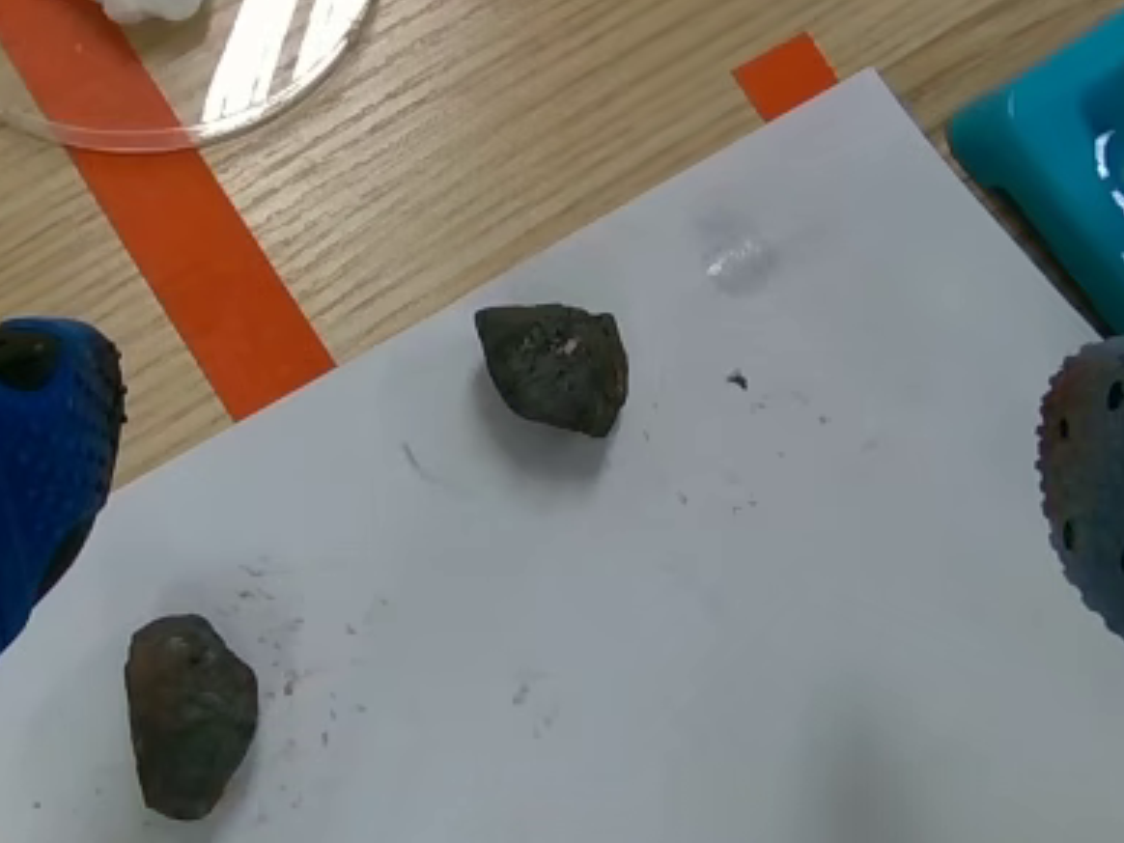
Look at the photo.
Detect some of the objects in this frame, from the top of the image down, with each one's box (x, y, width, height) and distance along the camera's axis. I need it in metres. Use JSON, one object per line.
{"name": "orange tape", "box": [733, 32, 104, 90], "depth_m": 0.224}
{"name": "dark rock", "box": [475, 304, 154, 133], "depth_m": 0.185}
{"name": "dark rock", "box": [125, 614, 133, 206], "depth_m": 0.158}

